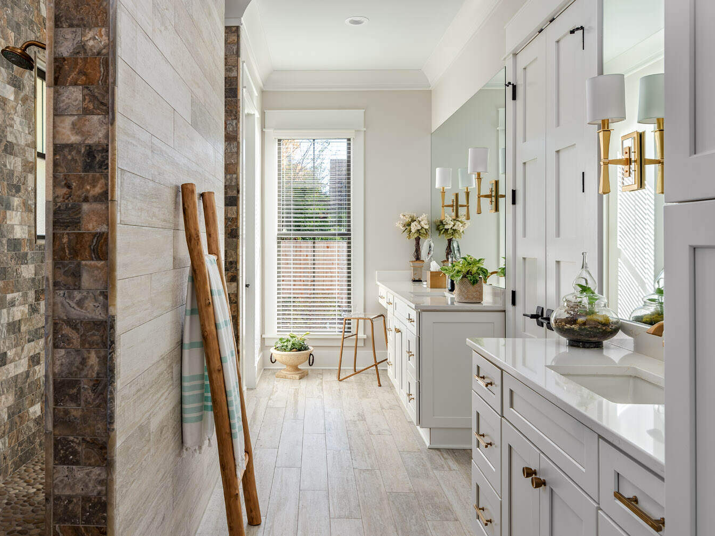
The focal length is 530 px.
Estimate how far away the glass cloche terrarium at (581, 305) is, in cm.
194.9
